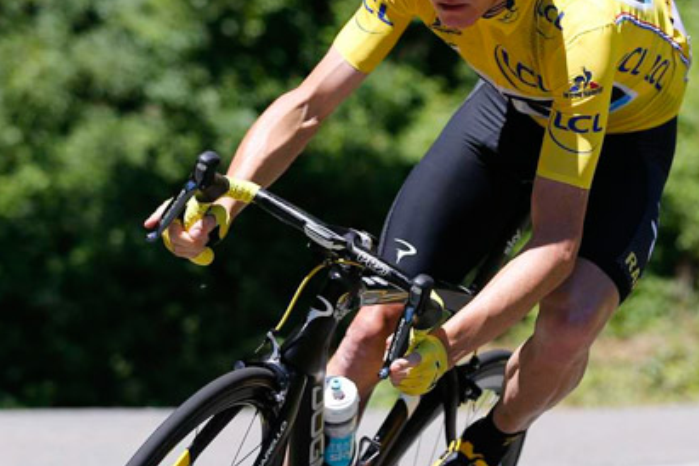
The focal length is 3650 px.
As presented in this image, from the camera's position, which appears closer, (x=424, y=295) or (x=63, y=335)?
(x=424, y=295)

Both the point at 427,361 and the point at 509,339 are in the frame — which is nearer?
the point at 427,361

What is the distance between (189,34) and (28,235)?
9.22 meters

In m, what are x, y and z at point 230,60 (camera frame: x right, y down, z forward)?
(-1.29, -1.87, 39.69)

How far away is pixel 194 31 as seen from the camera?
3964cm

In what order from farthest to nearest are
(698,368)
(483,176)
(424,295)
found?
(698,368), (483,176), (424,295)

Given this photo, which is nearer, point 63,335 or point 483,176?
point 483,176

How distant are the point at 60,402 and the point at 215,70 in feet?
31.6

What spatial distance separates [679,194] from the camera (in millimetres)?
32449

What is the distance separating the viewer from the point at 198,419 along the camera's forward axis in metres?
8.19

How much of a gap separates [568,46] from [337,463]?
48.5 inches

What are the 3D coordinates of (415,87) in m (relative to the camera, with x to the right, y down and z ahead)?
(0.71, -1.57, 39.33)

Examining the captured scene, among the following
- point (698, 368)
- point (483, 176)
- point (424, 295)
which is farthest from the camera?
point (698, 368)

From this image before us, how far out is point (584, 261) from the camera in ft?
30.9

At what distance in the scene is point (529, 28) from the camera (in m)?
8.95

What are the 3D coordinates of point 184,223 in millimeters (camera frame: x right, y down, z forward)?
(-371, -21, 8223)

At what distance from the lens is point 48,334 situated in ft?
99.1

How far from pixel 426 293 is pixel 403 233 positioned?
1.44 meters

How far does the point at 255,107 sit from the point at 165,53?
2631 mm

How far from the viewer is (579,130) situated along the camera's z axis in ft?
28.5

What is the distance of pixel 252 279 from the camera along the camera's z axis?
31803 mm

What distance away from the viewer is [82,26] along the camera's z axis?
138 feet

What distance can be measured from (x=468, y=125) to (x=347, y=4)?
30.9 m
